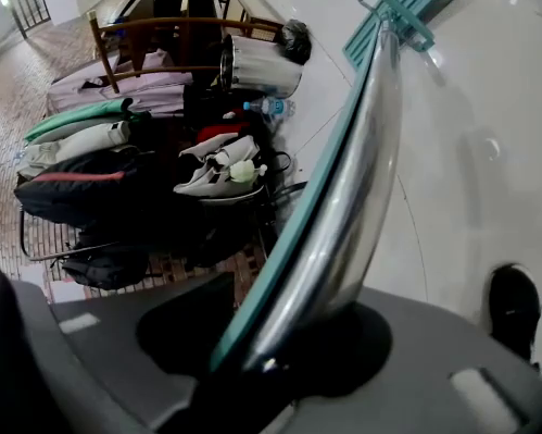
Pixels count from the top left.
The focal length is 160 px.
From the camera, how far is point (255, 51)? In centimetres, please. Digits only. 39.2
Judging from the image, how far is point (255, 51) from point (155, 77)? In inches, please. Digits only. 23.3
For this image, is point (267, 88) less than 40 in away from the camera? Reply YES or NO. YES
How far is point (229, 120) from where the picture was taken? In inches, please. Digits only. 24.0
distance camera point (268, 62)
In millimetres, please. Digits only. 427
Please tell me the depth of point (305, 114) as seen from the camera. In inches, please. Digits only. 21.3
